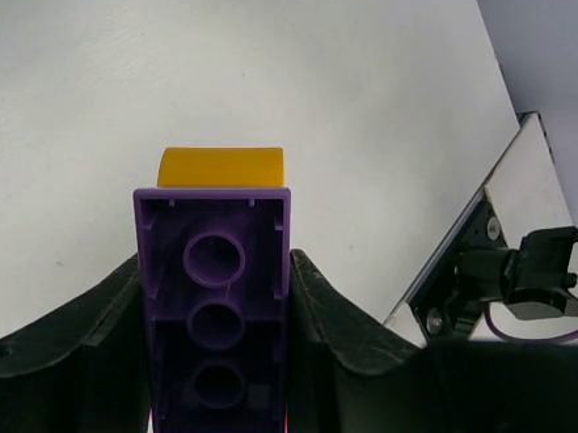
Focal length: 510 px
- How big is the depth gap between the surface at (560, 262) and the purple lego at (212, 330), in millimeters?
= 392
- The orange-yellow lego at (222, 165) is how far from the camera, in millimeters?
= 130
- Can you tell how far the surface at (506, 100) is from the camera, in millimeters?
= 721
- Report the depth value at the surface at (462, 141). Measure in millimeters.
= 642
